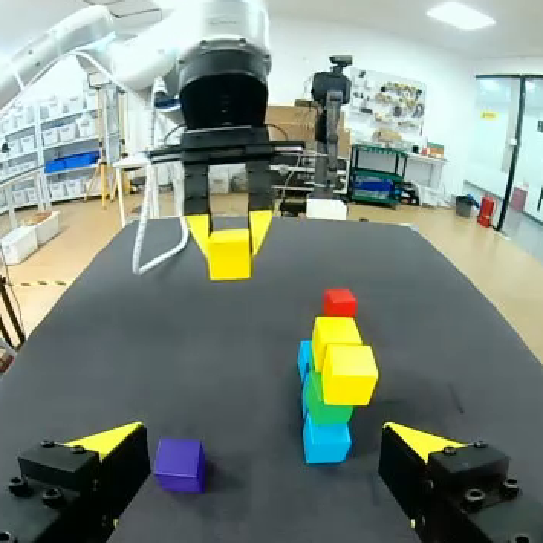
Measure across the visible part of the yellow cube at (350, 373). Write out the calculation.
Physical size ≈ 3.8 cm
Endpoints: (349, 404), (352, 346)
Apparent size = √((352 - 349)² + (404 - 346)²) = 58 px
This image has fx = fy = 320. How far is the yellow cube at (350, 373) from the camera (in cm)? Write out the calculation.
Distance = focal length · physical size / apparent size = 320 · 3.8 / 58 = 21.0 cm
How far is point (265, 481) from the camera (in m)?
0.22
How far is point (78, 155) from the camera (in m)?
3.50
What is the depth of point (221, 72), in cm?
17.2
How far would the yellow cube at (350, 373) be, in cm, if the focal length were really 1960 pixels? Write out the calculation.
Distance = focal length · physical size / apparent size = 1960 · 3.8 / 58 = 128.4 cm
